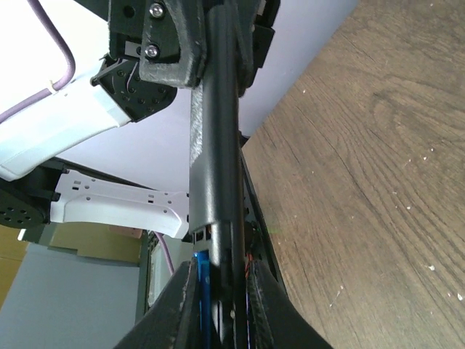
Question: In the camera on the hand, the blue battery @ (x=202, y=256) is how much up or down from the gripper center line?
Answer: up by 0.8 cm

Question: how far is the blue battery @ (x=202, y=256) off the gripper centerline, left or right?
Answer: left by 1.1 cm

